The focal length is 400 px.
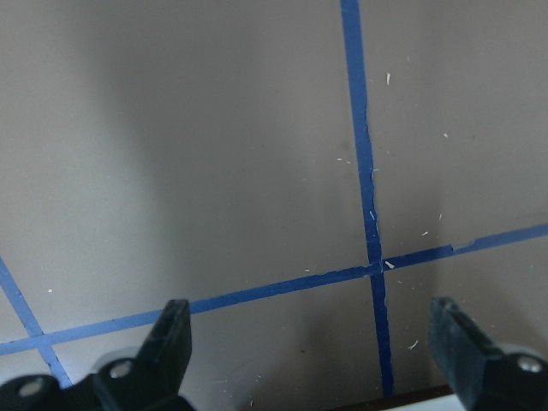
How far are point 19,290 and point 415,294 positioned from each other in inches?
10.67

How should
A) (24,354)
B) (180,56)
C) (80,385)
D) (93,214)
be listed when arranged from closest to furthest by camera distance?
(80,385), (180,56), (93,214), (24,354)

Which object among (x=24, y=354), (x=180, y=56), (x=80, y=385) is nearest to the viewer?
(x=80, y=385)

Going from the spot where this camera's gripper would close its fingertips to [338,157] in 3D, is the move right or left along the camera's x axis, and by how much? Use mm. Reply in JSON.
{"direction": "right", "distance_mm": 24}

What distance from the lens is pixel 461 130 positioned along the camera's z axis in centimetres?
24.6

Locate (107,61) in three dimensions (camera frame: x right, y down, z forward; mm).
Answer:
(-92, -76, 212)

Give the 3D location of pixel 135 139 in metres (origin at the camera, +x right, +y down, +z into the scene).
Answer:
(-0.083, -0.037, 0.229)

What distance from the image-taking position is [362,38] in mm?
220

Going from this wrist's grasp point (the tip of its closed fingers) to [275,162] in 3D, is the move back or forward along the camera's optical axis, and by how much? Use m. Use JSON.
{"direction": "forward", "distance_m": 0.084}

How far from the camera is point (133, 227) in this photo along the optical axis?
0.821 ft

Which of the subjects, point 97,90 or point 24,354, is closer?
point 97,90

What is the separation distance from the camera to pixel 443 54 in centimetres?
22.7

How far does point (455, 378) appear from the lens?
0.120m

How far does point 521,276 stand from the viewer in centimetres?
29.5

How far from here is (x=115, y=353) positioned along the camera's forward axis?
11.29 inches

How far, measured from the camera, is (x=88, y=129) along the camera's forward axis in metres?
0.225

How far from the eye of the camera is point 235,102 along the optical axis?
22.7cm

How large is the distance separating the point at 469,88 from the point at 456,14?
43 millimetres

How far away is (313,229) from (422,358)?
0.489 ft

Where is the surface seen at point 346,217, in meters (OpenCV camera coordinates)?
(0.043, 0.009, 0.262)

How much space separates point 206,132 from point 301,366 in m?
0.192

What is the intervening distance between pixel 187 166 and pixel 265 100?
0.198ft

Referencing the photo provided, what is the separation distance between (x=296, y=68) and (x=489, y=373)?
0.581ft

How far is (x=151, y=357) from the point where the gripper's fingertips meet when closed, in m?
0.069

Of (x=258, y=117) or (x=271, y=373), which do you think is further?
(x=271, y=373)

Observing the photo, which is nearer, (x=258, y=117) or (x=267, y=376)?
(x=258, y=117)

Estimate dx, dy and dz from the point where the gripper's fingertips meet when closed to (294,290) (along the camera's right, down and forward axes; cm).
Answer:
(-0.2, 2.2, 12.1)
